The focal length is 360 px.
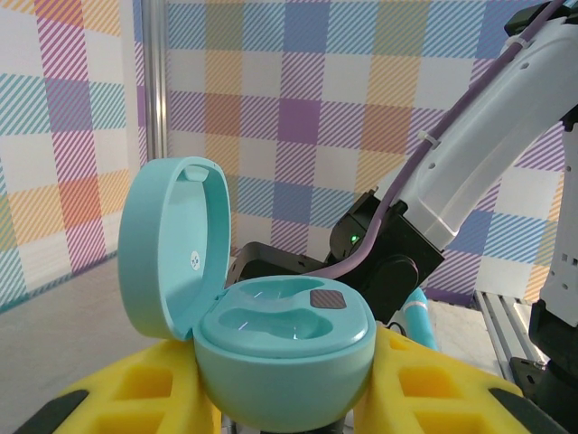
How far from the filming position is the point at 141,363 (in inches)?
2.80

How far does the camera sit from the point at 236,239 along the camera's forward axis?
2.818 feet

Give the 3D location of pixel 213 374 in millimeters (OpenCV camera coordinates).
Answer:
(-13, 30, 68)

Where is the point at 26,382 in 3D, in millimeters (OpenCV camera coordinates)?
(-300, 192, 409)

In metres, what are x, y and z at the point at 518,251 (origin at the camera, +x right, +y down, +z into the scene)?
(0.444, 0.064, 0.664)

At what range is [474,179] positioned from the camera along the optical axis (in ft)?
0.844

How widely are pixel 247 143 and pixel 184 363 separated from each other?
742mm

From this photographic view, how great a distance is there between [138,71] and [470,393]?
0.864m

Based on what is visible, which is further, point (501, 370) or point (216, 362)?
point (501, 370)

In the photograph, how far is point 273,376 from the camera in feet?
0.202

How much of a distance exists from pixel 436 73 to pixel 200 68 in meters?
0.482

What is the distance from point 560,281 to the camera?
1.136 ft

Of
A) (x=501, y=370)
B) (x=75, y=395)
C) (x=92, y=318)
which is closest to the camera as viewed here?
(x=75, y=395)

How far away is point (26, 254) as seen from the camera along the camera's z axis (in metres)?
0.589

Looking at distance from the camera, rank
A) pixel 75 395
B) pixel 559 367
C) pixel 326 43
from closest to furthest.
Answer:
1. pixel 75 395
2. pixel 559 367
3. pixel 326 43

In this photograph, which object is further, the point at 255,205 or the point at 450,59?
the point at 255,205

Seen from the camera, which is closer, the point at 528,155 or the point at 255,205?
the point at 528,155

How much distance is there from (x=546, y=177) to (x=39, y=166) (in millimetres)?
875

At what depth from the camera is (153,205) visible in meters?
0.063

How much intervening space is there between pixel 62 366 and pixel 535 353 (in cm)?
65.9

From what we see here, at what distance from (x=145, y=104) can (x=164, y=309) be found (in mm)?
841

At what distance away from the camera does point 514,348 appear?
0.534m

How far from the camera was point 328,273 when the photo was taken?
24.4 centimetres
